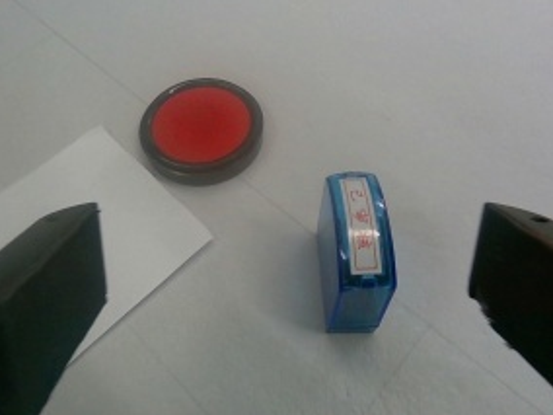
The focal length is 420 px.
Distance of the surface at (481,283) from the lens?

about 96 mm

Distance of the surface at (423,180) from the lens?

about 228 mm

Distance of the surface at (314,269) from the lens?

about 203 mm

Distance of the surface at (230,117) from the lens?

about 234 mm

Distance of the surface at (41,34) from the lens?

about 289 mm

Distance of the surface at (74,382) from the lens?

about 177 mm

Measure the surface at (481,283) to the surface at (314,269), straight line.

about 111 mm

